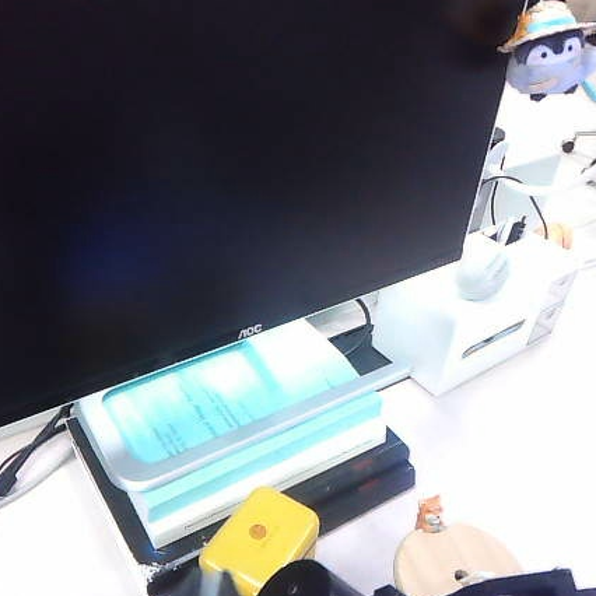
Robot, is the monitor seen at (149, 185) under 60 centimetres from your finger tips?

yes

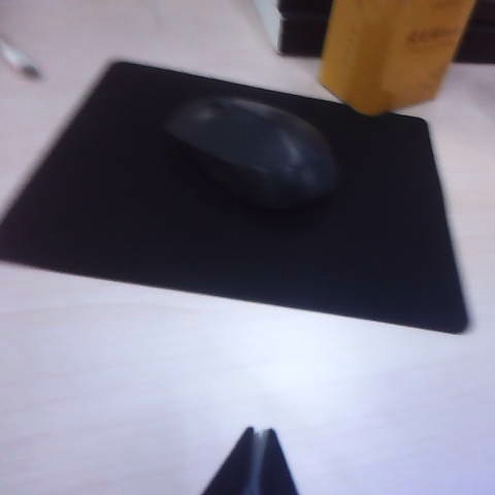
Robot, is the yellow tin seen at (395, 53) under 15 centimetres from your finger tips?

no

